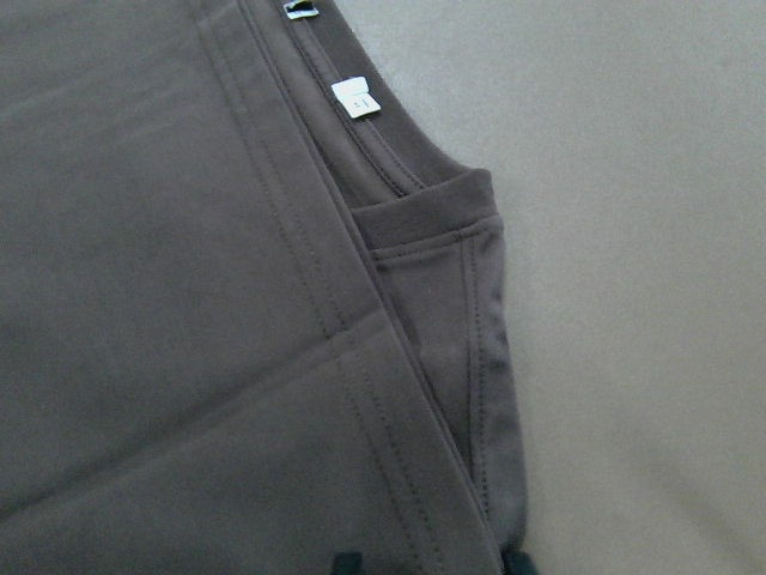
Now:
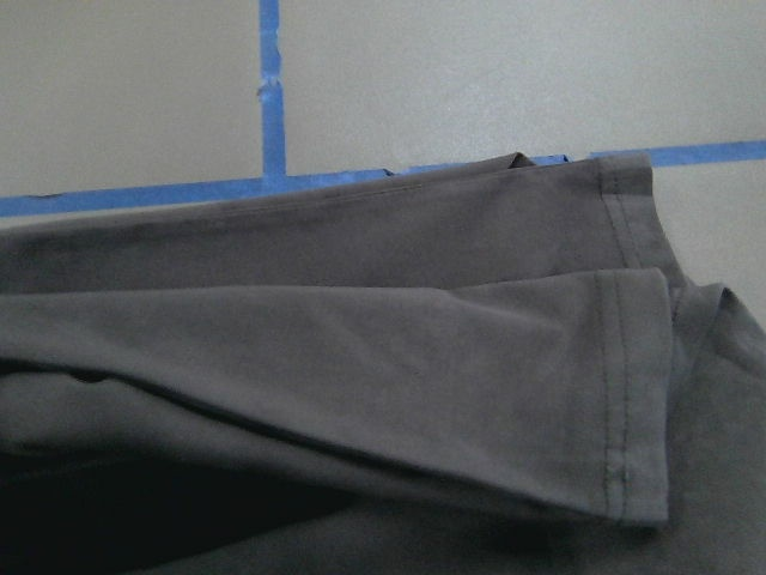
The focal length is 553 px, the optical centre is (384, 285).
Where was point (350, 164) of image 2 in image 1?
out of view
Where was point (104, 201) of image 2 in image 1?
out of view
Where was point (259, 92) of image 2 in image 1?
out of view
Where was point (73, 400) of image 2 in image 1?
out of view
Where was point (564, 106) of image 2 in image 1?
out of view
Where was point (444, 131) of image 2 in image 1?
out of view
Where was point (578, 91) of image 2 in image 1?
out of view
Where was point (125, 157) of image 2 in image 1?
out of view
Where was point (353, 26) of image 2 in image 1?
out of view
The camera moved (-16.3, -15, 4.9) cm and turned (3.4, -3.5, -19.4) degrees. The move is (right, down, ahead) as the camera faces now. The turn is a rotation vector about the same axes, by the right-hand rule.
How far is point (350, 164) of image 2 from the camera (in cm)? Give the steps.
In image 1: out of view, so can't triangulate
Depth ≈ 23.9 cm
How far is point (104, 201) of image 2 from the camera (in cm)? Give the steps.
In image 1: out of view, so can't triangulate
Depth ≈ 22.9 cm
